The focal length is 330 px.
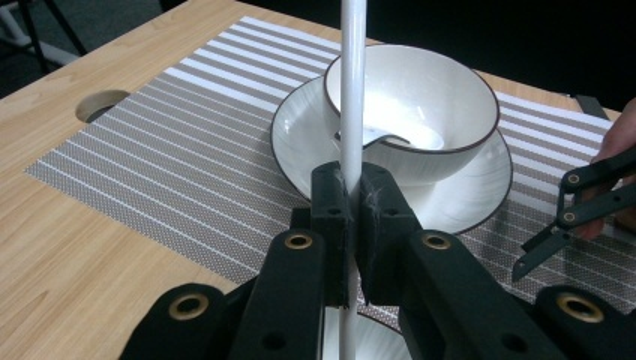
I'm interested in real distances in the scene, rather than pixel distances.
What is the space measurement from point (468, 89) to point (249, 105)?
0.616 ft

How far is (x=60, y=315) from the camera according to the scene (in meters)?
0.183

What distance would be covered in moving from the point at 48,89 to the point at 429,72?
0.346m

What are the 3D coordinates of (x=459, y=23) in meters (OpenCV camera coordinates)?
(0.507, -0.564, 1.159)

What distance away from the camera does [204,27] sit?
397 mm

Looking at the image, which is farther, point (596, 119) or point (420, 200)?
point (596, 119)

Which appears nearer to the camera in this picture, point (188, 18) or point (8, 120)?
point (8, 120)

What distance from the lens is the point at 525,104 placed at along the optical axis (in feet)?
1.104

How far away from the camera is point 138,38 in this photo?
0.373m

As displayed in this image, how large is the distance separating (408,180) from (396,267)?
0.132 meters

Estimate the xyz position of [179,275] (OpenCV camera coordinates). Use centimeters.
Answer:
(-8.6, 5.9, 20.1)

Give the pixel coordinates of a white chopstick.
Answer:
(353, 90)

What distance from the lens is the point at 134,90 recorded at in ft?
1.026

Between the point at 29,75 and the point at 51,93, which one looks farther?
the point at 29,75

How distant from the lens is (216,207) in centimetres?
23.4

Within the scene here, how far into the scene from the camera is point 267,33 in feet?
1.301

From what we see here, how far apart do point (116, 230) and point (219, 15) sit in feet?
1.045

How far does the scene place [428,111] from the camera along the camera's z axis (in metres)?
0.253
